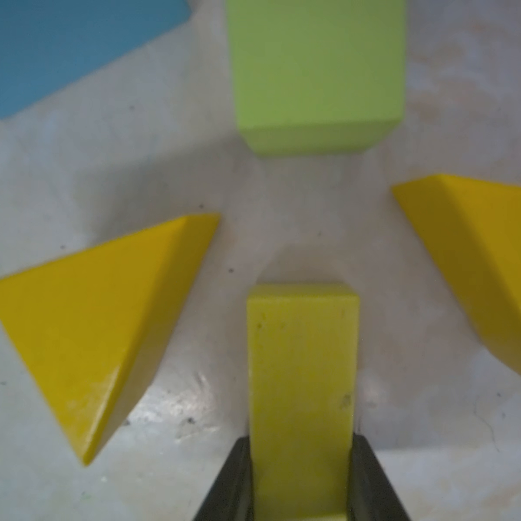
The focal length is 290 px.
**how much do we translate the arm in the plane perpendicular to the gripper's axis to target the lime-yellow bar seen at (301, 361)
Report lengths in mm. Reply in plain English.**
Move 1 mm to the left and 37 mm up.

